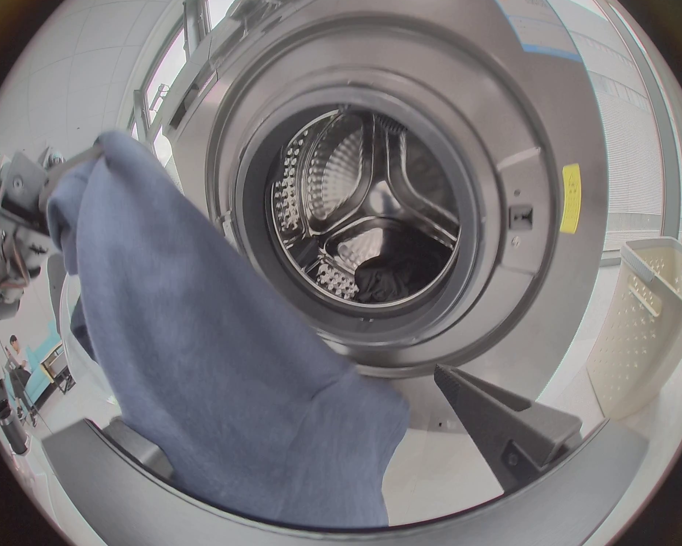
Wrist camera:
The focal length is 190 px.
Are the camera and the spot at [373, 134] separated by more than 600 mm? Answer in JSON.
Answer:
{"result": false}
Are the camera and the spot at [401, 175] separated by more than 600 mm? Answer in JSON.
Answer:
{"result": false}
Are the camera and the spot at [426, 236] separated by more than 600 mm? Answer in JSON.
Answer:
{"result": false}
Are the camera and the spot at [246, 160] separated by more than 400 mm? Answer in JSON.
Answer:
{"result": false}
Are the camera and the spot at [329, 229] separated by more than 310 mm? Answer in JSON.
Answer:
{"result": true}
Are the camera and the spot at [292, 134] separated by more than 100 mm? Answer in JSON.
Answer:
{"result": true}
